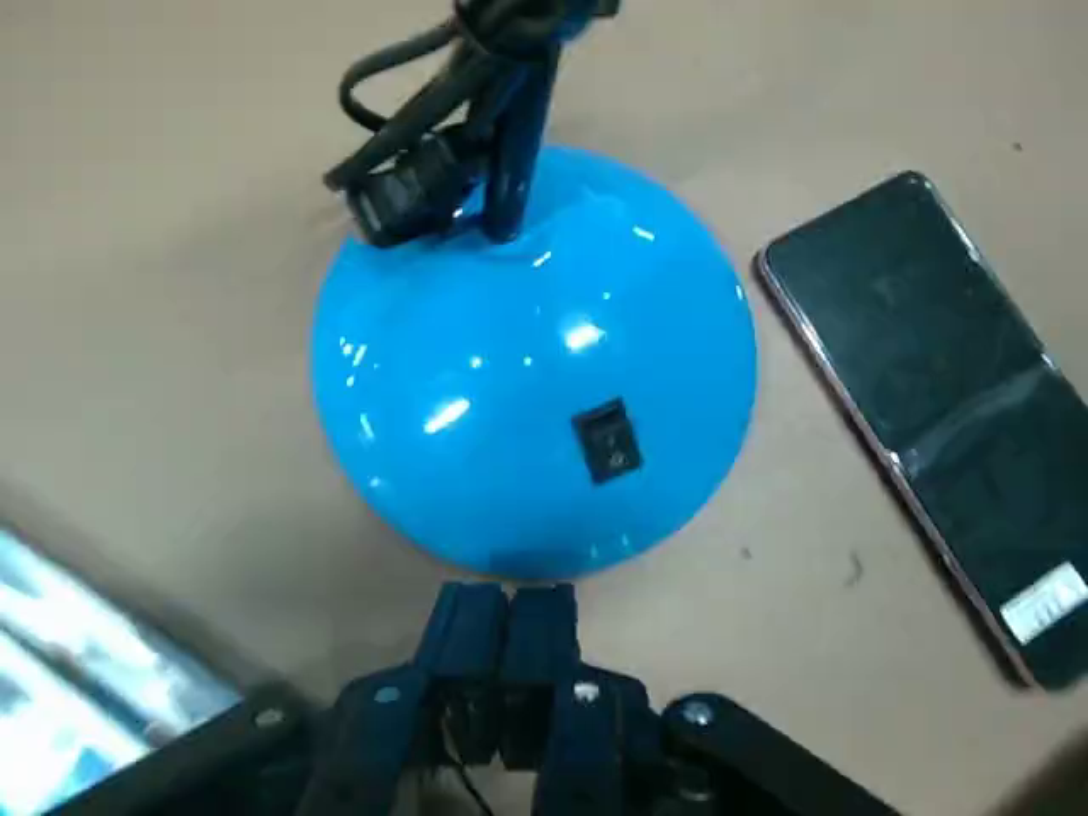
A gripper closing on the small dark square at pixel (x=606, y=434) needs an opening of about 1.5 cm.
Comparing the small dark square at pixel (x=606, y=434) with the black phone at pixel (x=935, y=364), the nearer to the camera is the small dark square.
